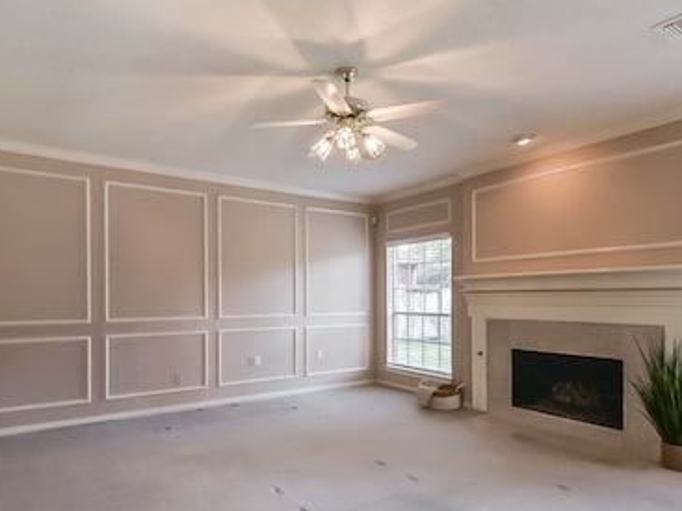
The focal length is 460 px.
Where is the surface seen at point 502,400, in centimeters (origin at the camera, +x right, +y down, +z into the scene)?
(165, 151, 469)

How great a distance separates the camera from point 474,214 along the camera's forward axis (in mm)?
5175

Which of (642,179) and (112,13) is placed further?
(642,179)

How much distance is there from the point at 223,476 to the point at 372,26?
9.57 feet

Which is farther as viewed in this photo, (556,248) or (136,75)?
(556,248)

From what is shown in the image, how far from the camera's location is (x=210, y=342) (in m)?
5.14

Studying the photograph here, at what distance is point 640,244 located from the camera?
3821 millimetres

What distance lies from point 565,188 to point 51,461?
4.88m

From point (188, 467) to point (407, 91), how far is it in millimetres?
3048

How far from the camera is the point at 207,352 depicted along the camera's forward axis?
5.11m

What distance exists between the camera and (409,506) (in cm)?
264

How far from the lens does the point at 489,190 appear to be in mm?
5024

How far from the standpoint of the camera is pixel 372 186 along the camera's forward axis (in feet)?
19.5

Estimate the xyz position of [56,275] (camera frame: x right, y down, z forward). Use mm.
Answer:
(-2722, 211, 4310)

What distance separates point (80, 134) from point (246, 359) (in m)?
2.89

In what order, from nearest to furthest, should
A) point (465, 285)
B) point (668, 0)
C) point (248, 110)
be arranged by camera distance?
point (668, 0), point (248, 110), point (465, 285)

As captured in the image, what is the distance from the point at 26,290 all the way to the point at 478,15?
4274 millimetres

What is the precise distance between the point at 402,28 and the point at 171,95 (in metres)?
1.66

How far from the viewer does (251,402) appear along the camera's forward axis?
5242 millimetres

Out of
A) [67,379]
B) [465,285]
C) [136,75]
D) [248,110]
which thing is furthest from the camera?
[465,285]

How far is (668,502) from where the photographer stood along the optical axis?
2.73m

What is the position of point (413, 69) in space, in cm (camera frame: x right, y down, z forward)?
(42, -110, 285)

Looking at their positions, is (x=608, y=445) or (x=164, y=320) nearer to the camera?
(x=608, y=445)
